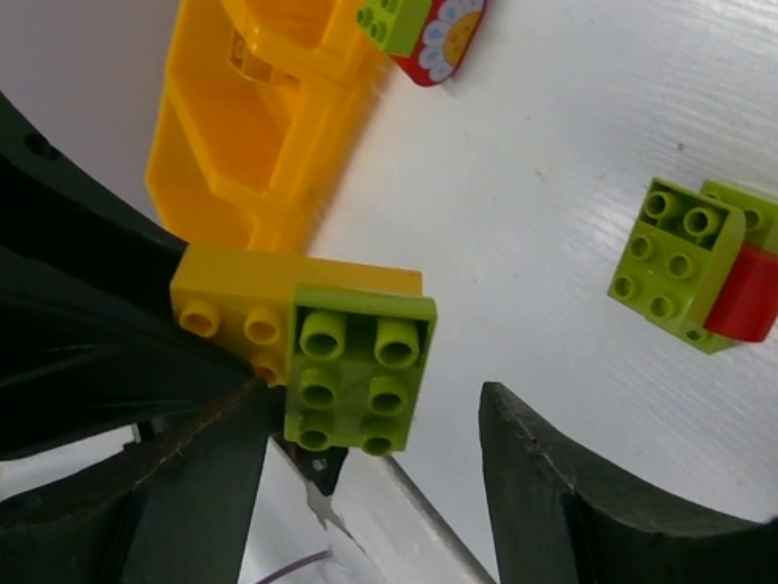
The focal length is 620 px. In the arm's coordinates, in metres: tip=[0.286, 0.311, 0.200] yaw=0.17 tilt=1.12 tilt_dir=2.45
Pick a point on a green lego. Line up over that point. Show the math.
Green lego: at (359, 370)
Where the gripper would land: (707, 334)
Gap right in the picture ≈ 0.006 m (measured parallel to the ground, though from here the point appears left of the landing spot)
Gap up in the picture ≈ 0.007 m (measured parallel to the ground, though from here the point appears below the landing spot)
Picture right, in the arm's axes = (cos(yaw), sin(yaw)) = (cos(0.17), sin(0.17)) = (0.986, 0.169)
Picture up, in the arm's axes = (-sin(yaw), cos(yaw)) = (-0.169, 0.986)
Move = gap right × picture right + gap up × picture up = 0.006 × (0.986, 0.169) + 0.007 × (-0.169, 0.986) = (0.005, 0.008) m
Target = tip + move = (0.286, 0.311) + (0.005, 0.008) = (0.291, 0.319) m
Length of the move = √(0.005² + 0.008²) = 0.009 m
Lined up already (within 0.02 m)? 0.009 < 0.02, so yes
